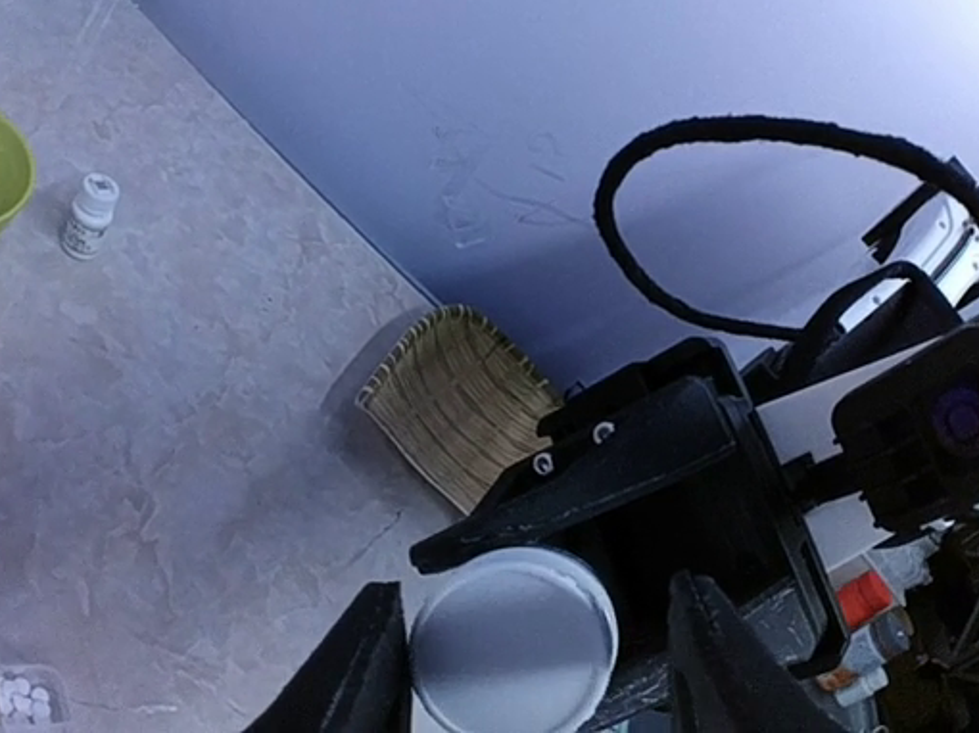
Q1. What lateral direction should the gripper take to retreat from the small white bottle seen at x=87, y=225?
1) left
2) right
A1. 2)

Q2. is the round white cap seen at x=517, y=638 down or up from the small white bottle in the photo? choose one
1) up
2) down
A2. 2)

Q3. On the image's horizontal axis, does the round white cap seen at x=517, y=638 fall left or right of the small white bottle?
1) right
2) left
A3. 1)

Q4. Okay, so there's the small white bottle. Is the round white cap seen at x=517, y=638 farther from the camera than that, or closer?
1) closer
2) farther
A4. 1)

